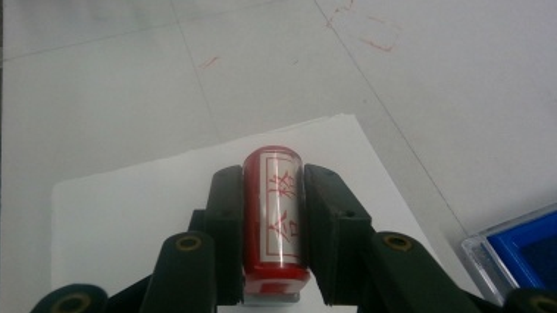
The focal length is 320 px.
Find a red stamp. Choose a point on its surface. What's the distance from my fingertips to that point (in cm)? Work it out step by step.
Where the fingertips would meet: at (270, 193), depth ≈ 11.2 cm
Red stamp: at (272, 215), depth ≈ 9.1 cm
Ahead = object depth - fingertip depth = 9.1 - 11.2 = -2.1 cm
Right of the fingertips ≈ -0.1 cm
Down from the fingertips ≈ 0.5 cm
Straight-line distance = sqrt(ahead^2 + right^2 + down^2) = sqrt((-2.1)^2 + (-0.1)^2 + 0.5^2) = 2.2 cm
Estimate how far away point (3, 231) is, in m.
0.14
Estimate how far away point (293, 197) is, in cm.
9.4
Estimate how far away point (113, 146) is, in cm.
16.2
